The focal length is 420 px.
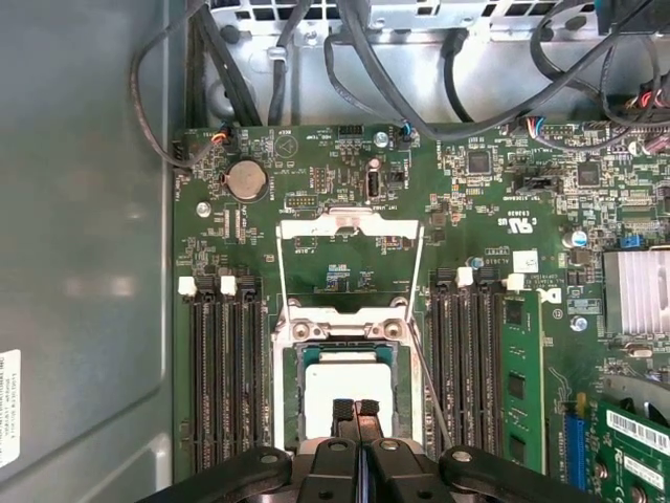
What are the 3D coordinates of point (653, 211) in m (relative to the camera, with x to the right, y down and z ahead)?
(0.170, -0.024, 0.217)

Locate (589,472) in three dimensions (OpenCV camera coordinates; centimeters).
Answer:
(12.4, 10.4, 19.7)

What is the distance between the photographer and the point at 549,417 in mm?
212

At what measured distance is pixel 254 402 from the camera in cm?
21.2

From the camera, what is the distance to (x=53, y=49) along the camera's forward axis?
0.131 m

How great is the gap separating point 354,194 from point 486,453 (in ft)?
0.470

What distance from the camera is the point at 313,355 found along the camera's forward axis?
0.684 ft

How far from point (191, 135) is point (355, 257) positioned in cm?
10.9

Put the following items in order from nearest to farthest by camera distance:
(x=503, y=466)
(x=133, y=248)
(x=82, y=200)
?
1. (x=503, y=466)
2. (x=82, y=200)
3. (x=133, y=248)

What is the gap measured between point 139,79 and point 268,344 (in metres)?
0.140

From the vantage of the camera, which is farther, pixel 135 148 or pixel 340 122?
pixel 340 122

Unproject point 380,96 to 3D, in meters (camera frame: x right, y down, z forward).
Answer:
(0.027, -0.090, 0.234)

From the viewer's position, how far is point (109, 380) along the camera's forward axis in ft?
0.526

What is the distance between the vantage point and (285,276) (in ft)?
0.710

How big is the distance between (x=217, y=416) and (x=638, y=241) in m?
0.230

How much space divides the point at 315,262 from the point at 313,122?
82 millimetres

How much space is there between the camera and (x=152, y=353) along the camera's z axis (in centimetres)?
19.7

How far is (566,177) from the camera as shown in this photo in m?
0.219

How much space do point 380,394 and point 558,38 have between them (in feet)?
0.742

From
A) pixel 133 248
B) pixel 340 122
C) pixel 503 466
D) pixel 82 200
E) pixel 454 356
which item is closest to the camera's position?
pixel 503 466

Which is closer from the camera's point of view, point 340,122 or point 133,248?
point 133,248

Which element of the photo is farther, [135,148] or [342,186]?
[342,186]

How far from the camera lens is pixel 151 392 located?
19.5cm
